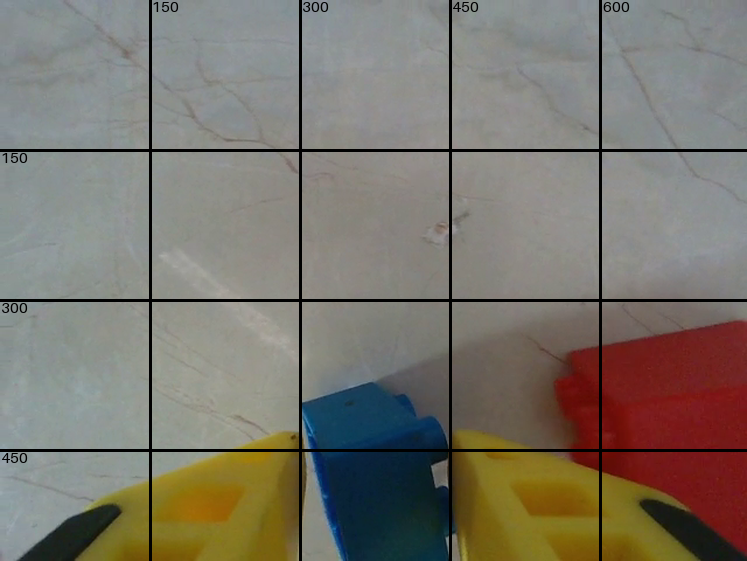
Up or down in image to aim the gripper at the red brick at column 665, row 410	up
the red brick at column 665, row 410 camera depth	8 cm
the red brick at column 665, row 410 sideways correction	right: 5 cm
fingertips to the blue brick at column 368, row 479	1 cm
